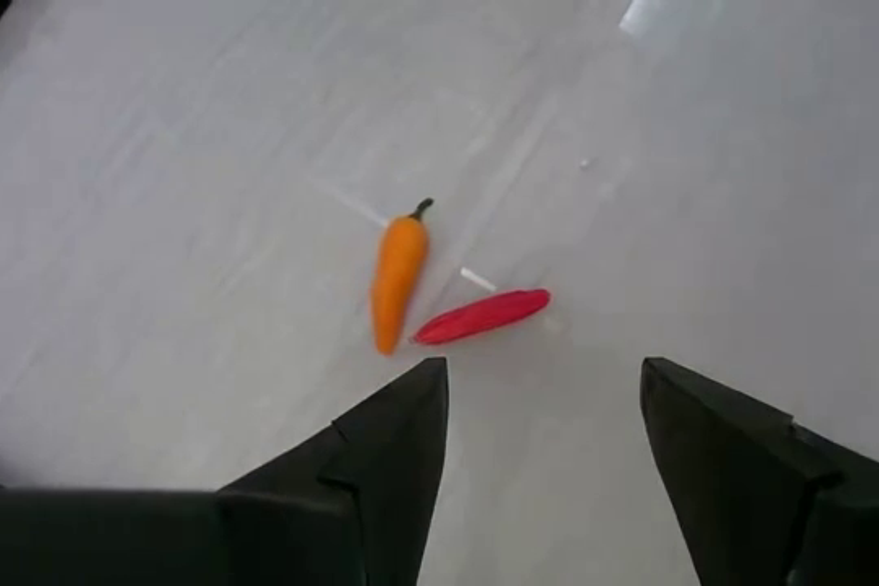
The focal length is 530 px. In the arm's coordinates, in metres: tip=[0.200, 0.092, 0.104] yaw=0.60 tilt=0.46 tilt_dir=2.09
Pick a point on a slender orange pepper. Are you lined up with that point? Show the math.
Slender orange pepper: pixel (406, 238)
Spot straight below the gripper: (515, 373)
Gap right in the image ≈ -0.044 m
Gap up in the image ≈ 0.053 m
Image right, in the arm's axes = (cos(yaw), sin(yaw)) = (cos(0.60), sin(0.60)) = (0.825, 0.565)
Image up, in the arm's axes = (-sin(yaw), cos(yaw)) = (-0.565, 0.825)
Move = gap right * image right + gap up * image up = -0.044 * (0.825, 0.565) + 0.053 * (-0.565, 0.825) = (-0.066, 0.019) m
New position = tip + move = (0.200, 0.092) + (-0.066, 0.019) = (0.134, 0.111) m
Distance to move = sqrt((-0.066)^2 + 0.019^2) = 0.069 m
Lined up (within 0.02 m)? 0.069 >= 0.02, so no
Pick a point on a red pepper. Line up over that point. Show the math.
Red pepper: pixel (503, 308)
Spot straight below the gripper: (515, 373)
Gap right in the image ≈ -0.005 m
Gap up in the image ≈ 0.026 m
Image right, in the arm's axes = (cos(yaw), sin(yaw)) = (cos(0.60), sin(0.60)) = (0.825, 0.565)
Image up, in the arm's axes = (-sin(yaw), cos(yaw)) = (-0.565, 0.825)
Move = gap right * image right + gap up * image up = -0.005 * (0.825, 0.565) + 0.026 * (-0.565, 0.825) = (-0.019, 0.019) m
New position = tip + move = (0.200, 0.092) + (-0.019, 0.019) = (0.181, 0.111) m
Distance to move = sqrt((-0.019)^2 + 0.019^2) = 0.027 m
Already lined up (within 0.02 m)? 0.027 >= 0.02, so no
